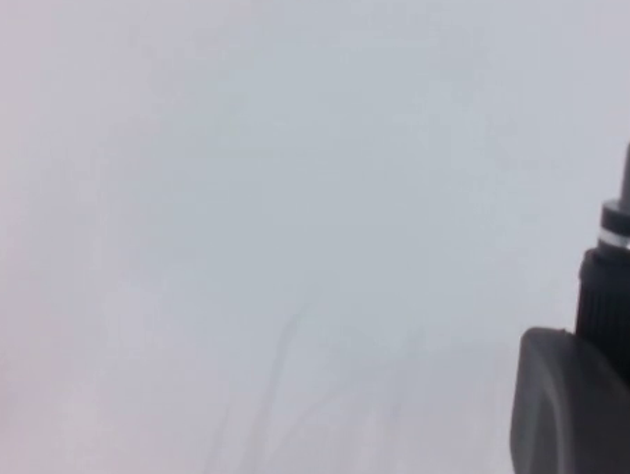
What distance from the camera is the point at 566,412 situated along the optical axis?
0.087 m

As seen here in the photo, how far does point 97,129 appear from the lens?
38.7 centimetres

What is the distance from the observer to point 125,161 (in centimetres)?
38.6

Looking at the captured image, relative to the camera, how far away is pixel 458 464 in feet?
1.349

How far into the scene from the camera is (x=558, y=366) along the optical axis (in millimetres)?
99

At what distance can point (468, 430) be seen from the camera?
41.0cm

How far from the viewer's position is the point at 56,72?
0.389 meters

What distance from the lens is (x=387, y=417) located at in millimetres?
406
